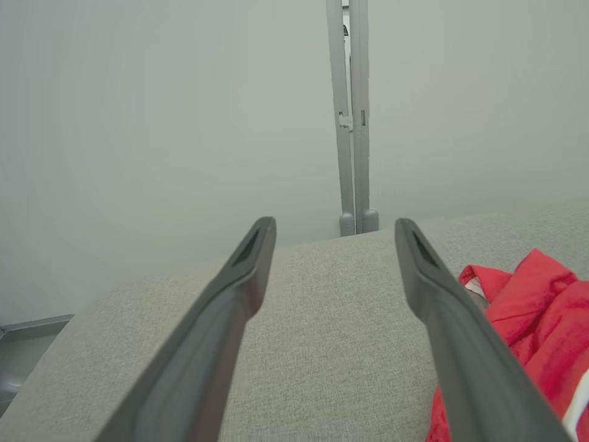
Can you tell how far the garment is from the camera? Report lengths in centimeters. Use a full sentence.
The distance from the camera to the garment comes out to 20.2 centimeters.
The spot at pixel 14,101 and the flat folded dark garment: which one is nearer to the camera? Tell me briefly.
I can't spot any flat folded dark garment.
